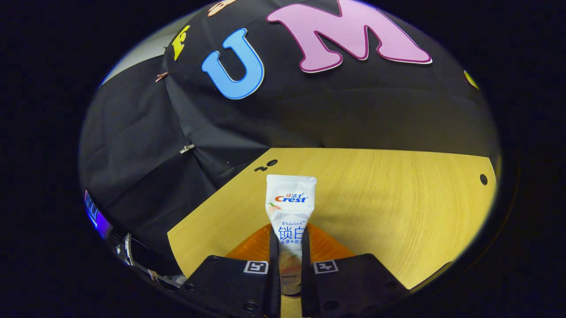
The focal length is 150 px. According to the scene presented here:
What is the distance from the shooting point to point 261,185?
53.0 centimetres

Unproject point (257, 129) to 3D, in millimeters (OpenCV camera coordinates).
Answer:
(-132, -186, 670)

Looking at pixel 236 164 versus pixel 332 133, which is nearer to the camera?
pixel 332 133

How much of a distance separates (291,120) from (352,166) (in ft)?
1.00

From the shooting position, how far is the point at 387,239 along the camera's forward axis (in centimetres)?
17.6

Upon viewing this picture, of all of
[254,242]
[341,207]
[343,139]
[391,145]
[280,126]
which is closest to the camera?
[254,242]

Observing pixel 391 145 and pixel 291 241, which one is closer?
pixel 291 241

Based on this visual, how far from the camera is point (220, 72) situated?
441 millimetres

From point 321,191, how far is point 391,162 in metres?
0.24

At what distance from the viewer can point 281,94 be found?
17.64 inches

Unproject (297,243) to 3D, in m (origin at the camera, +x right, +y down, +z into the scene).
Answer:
(0.012, 0.083, 0.109)

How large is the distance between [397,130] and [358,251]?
399 mm

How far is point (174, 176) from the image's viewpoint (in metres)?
0.71

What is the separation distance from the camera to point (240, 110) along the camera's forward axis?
60.6 centimetres

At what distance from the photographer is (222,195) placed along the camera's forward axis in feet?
1.89

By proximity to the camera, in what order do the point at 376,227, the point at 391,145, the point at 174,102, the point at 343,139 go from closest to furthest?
the point at 376,227 → the point at 391,145 → the point at 343,139 → the point at 174,102

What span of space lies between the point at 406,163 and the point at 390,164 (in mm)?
54

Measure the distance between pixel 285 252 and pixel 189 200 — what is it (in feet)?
3.23

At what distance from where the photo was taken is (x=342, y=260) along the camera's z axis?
2.45 inches

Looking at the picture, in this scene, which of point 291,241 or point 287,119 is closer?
point 291,241

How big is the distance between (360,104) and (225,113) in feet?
2.08

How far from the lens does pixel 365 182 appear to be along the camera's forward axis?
0.33 metres

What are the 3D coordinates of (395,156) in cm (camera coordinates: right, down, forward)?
(36.1, -2.4, 35.3)
